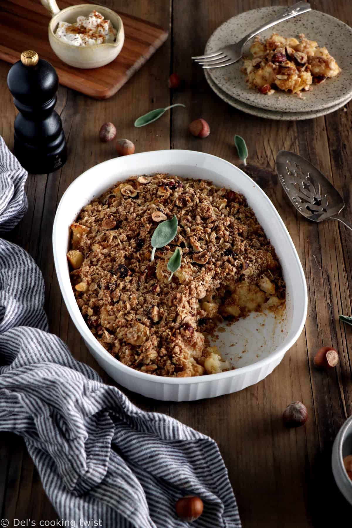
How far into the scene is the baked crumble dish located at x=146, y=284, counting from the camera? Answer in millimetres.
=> Approx. 727 millimetres
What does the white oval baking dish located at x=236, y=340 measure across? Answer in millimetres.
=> Approx. 240 millimetres
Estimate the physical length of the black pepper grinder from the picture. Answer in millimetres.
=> Approx. 123 millimetres
